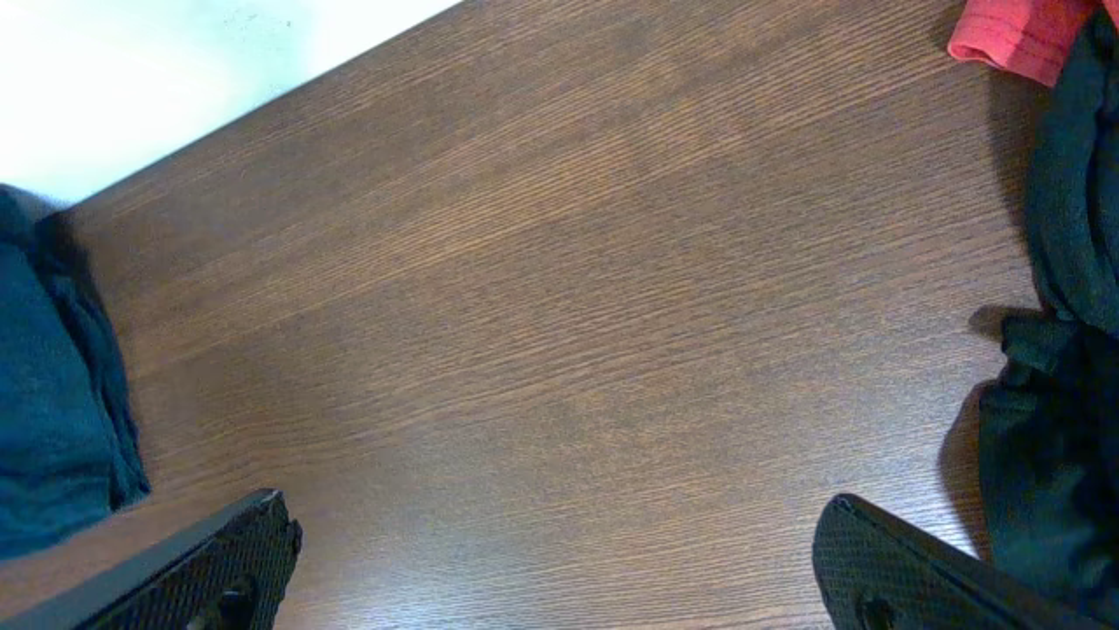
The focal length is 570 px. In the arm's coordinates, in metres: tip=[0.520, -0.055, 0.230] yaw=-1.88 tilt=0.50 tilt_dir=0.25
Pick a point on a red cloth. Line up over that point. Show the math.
Red cloth: pixel (1016, 34)
Going straight down, the gripper lands at: (673, 371)
Error right in the picture ~ 0.159 m
Error up in the picture ~ 0.167 m
Picture right, in the arm's axes = (cos(yaw), sin(yaw)) = (cos(-1.88), sin(-1.88)) = (-0.304, -0.953)
Picture up, in the arm's axes = (-sin(yaw), cos(yaw)) = (0.953, -0.304)
Move = error right * picture right + error up * picture up = 0.159 * (-0.304, -0.953) + 0.167 * (0.953, -0.304) = (0.111, -0.202) m
Target = tip + move = (0.520, -0.055) + (0.111, -0.202) = (0.631, -0.257) m
Distance to move = sqrt(0.111**2 + (-0.202)**2) = 0.230 m
Lined up before the move (within 0.02 m)? 0.230 >= 0.02, so no
